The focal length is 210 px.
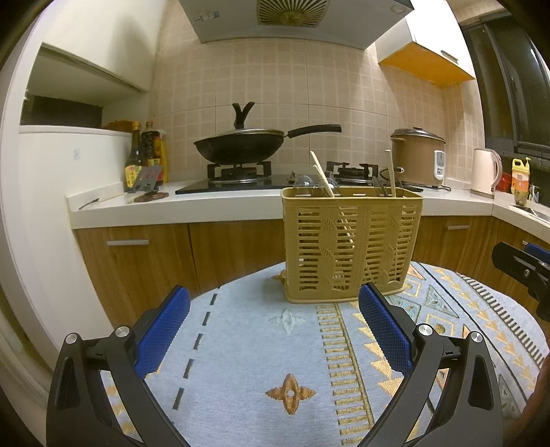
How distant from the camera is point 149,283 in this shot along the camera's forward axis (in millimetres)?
477

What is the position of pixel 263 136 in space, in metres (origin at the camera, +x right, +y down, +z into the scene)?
(-0.033, -0.266, 0.578)

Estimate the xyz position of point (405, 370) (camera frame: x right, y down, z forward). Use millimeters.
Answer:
(46, 50, 52)

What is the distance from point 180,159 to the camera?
922 mm

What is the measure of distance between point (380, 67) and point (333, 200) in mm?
1186

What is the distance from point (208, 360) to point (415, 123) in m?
1.398

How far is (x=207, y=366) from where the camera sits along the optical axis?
177mm

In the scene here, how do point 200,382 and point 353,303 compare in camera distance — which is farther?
point 353,303

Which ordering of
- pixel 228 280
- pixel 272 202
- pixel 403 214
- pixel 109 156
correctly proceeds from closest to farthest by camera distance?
1. pixel 403 214
2. pixel 272 202
3. pixel 228 280
4. pixel 109 156

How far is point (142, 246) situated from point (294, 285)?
0.387 m

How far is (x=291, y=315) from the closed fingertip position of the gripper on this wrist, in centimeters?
14.6

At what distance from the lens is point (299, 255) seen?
25.4cm

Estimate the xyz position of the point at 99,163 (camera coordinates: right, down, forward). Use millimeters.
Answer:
(-603, -221, 518)

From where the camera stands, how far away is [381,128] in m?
0.942

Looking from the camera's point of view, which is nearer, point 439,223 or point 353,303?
point 353,303

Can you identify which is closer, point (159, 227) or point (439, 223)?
point (159, 227)

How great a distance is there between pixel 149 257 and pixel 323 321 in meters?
0.429

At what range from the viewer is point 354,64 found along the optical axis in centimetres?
82.1

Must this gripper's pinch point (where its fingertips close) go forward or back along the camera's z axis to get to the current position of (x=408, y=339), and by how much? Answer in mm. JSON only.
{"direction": "back", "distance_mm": 73}

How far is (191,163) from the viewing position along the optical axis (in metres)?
0.934

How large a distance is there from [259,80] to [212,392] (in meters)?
1.102

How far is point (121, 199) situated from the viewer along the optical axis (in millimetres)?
500

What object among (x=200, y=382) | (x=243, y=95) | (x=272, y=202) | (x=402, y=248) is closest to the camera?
(x=200, y=382)

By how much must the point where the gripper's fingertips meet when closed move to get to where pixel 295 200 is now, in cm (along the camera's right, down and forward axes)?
(2.3, -6.4, 9.7)

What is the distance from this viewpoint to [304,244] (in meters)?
0.247

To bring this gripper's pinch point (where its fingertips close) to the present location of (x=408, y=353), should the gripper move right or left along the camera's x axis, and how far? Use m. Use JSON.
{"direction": "right", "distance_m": 0.048}

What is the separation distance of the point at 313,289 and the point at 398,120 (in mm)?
1149
